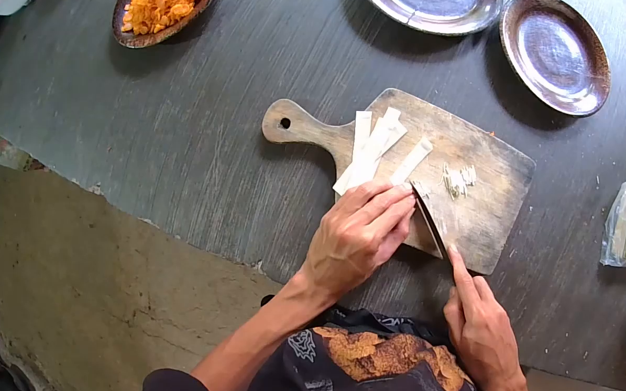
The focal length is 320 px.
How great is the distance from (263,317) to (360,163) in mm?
200

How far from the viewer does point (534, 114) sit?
13.61 inches

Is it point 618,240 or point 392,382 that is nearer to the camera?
point 392,382

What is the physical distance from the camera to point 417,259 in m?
0.37

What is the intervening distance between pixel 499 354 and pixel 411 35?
38.9cm

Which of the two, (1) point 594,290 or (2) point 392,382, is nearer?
(2) point 392,382

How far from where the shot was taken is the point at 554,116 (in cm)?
34.4

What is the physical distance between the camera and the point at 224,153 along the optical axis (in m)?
0.38

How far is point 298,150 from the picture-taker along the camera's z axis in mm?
371

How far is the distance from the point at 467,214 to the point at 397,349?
0.18 metres

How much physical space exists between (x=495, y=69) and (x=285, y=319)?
0.40 m

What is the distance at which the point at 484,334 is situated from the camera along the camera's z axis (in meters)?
0.27

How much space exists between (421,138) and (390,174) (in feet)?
0.18

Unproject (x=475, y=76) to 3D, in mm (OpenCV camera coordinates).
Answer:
(194, -159, 349)

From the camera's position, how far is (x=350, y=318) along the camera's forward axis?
35.5 cm

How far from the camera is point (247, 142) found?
0.38 m

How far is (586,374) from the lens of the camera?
13.63 inches

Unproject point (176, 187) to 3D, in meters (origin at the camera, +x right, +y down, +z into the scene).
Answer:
(-0.176, -0.016, 0.387)

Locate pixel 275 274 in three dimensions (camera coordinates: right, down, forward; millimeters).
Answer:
(-47, 94, 380)

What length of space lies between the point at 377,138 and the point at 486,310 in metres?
0.22

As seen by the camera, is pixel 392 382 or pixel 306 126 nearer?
pixel 392 382
